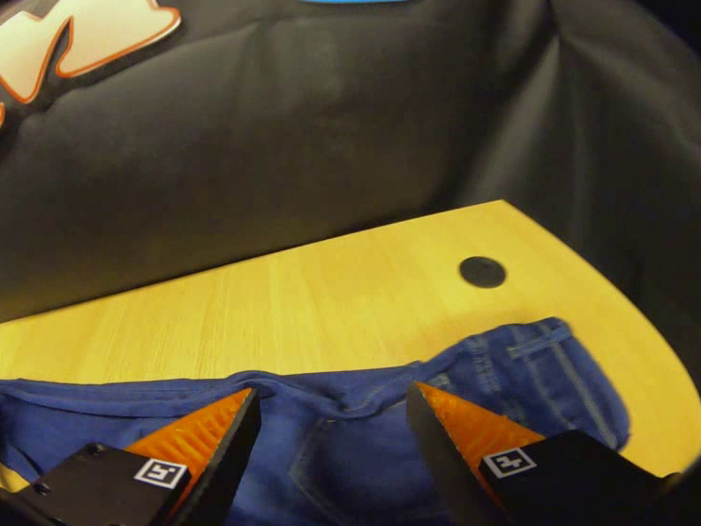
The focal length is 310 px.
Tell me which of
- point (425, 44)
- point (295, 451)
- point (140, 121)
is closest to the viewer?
point (295, 451)

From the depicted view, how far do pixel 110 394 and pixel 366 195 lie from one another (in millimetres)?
391

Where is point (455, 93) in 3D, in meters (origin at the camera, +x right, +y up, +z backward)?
(0.144, 0.254, -0.328)

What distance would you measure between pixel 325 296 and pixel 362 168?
0.181 metres

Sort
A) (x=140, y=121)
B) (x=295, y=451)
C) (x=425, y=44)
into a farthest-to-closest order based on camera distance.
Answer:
(x=425, y=44)
(x=140, y=121)
(x=295, y=451)

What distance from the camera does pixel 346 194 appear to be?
0.372m

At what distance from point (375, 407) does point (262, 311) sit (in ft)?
0.591

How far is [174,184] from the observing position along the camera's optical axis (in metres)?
0.288

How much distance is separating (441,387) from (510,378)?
2.06 inches

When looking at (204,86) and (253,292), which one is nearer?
(204,86)

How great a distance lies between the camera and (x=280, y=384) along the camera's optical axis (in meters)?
0.190

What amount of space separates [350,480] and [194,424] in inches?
4.24

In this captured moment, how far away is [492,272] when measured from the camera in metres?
0.320

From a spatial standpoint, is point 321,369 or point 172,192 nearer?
point 321,369

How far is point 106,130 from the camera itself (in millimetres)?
214

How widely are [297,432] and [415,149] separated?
37.3cm

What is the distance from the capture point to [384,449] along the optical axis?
0.504ft

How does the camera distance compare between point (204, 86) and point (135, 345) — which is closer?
point (204, 86)

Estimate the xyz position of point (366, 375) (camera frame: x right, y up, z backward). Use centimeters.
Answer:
(1.3, -9.4, -21.0)

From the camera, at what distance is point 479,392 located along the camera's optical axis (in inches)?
6.97

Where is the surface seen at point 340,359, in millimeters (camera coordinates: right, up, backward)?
(-8, -97, -257)

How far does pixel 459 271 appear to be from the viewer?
32.9cm

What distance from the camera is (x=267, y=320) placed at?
299 millimetres
